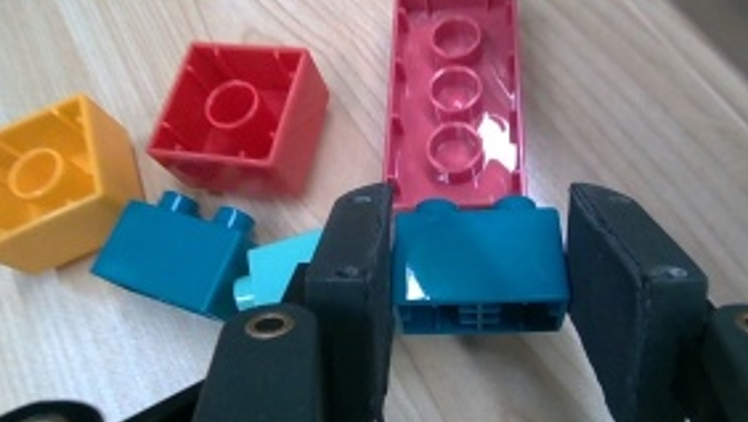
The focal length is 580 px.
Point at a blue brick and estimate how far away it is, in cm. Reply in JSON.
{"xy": [478, 269], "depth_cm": 9.7}
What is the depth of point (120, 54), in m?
0.18
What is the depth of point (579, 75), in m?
0.15
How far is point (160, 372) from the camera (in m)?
0.13
